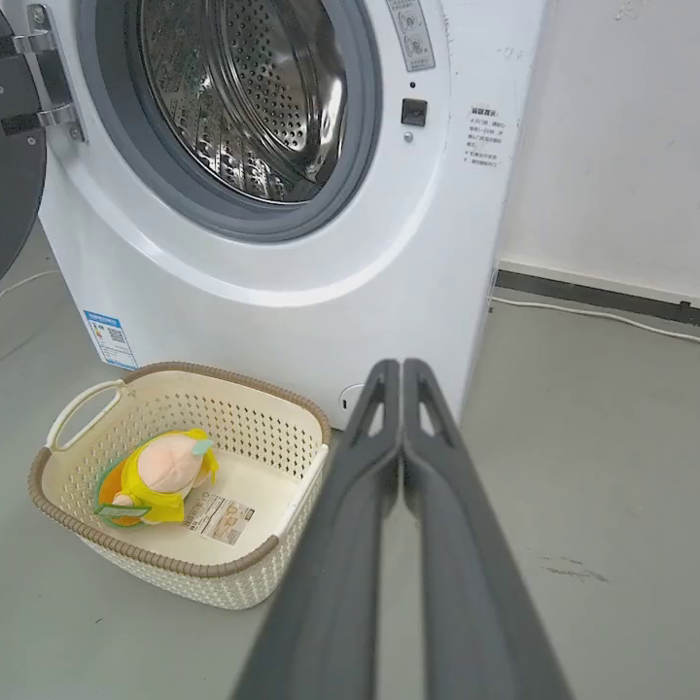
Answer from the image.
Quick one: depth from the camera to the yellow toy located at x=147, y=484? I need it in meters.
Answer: 0.523 m.
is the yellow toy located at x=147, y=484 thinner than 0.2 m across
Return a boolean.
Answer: True
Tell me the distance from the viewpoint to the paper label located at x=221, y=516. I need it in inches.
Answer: 24.3 in.
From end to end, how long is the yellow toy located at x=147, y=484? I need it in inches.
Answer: 5.8 in.
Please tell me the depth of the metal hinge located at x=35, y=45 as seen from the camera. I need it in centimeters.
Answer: 48.0 cm.
